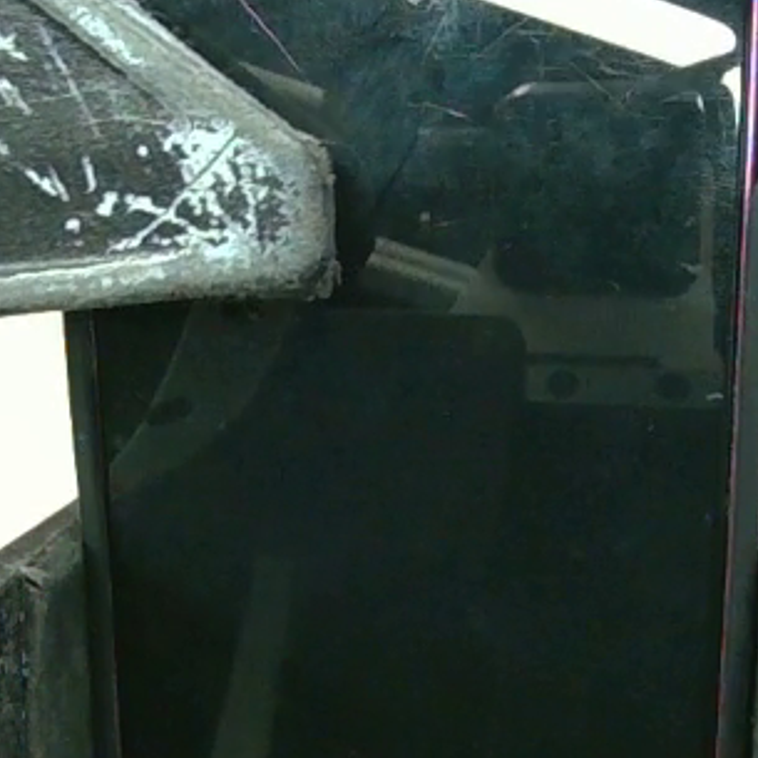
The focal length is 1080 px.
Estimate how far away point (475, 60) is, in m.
0.107
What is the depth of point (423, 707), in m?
0.118
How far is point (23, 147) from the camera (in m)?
0.098
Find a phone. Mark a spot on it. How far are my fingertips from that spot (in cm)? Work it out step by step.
Where the fingertips would meet: pixel (416, 508), depth ~ 15.0 cm
Phone: pixel (418, 473), depth ~ 11.4 cm
Ahead = object depth - fingertip depth = 11.4 - 15.0 = -3.6 cm
Right of the fingertips ~ 0.1 cm
Down from the fingertips ~ -0.7 cm
Distance = sqrt(ahead**2 + right**2 + down**2) = sqrt((-3.6)**2 + 0.1**2 + (-0.7)**2) = 3.7 cm
